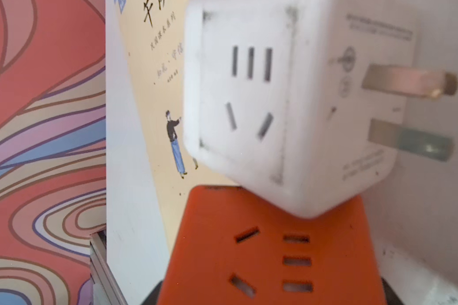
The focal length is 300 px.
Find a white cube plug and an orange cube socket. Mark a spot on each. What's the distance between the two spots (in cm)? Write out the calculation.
White cube plug: at (272, 92), depth ≈ 7.6 cm
Orange cube socket: at (272, 274), depth ≈ 7.3 cm
Offset across the image ≈ 4.2 cm
Depth offset = 7.6 - 7.3 = 0.3 cm
Straight-line distance = sqrt(offset across the image^2 + depth offset^2) = sqrt(4.2^2 + 0.3^2) = 4.2 cm
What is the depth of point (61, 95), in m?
0.366
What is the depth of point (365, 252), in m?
0.079
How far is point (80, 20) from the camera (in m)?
0.356
